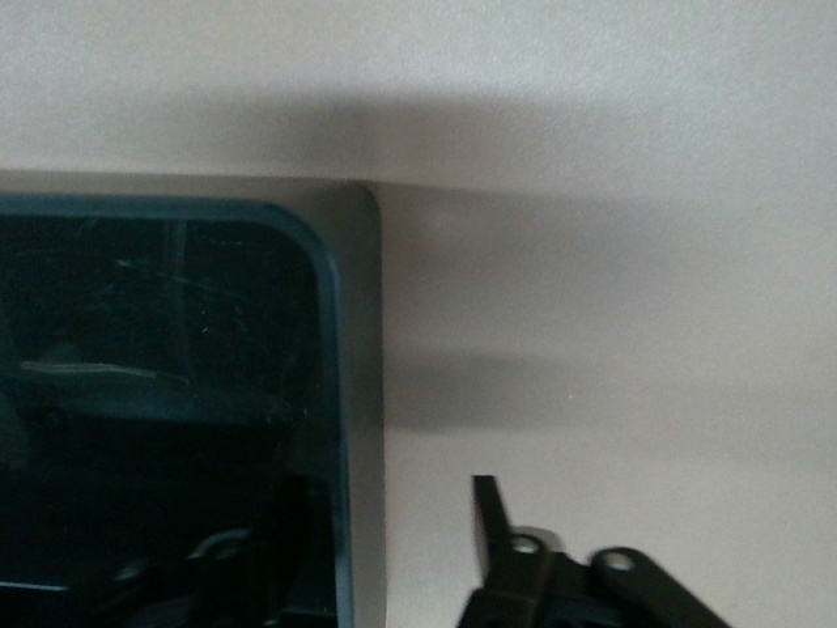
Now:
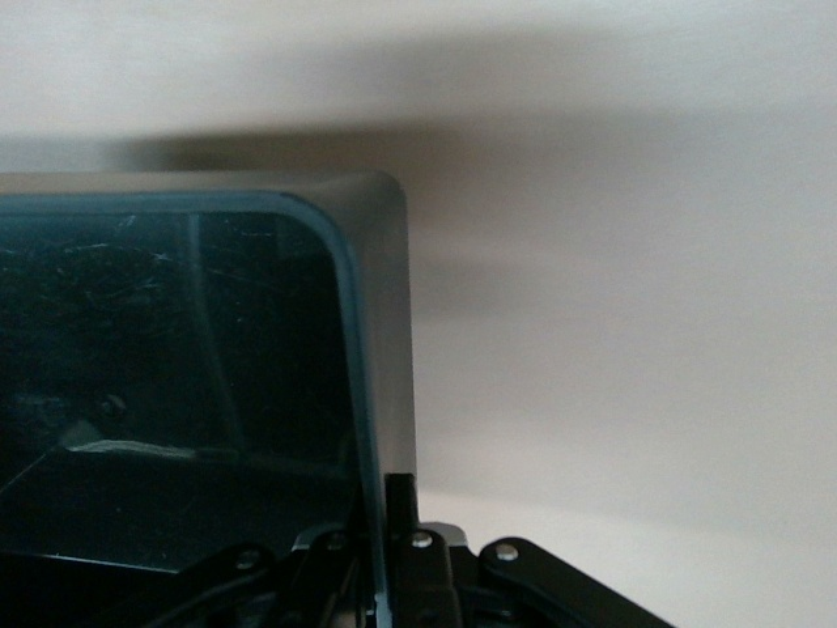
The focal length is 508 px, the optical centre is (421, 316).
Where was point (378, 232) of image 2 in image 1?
moved
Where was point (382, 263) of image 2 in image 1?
moved
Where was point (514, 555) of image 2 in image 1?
on the gripper
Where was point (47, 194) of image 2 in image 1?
moved
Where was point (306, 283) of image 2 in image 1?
moved
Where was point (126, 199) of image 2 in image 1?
moved
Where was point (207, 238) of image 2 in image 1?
moved
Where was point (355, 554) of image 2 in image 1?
on the gripper
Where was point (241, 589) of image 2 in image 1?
on the gripper
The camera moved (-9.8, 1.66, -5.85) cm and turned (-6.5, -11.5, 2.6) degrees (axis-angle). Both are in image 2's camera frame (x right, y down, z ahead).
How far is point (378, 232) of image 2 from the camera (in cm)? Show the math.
In image 1: it moved, so can't triangulate
Depth by eye ~ 12.6 cm
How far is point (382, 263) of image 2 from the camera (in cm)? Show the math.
In image 1: it moved, so can't triangulate
Depth by eye ~ 12.9 cm
